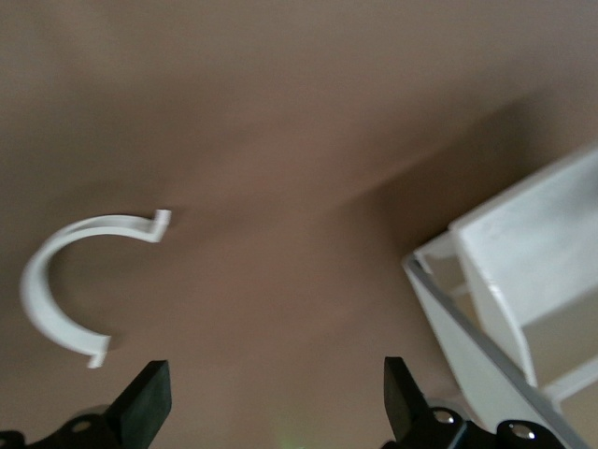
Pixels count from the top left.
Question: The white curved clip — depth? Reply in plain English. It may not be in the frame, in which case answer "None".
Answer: The white curved clip sits about 35.7 cm away.

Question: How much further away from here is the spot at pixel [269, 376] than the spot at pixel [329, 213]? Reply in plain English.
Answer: The spot at pixel [269, 376] is farther by 9.6 cm.

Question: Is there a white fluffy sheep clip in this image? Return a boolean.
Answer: False

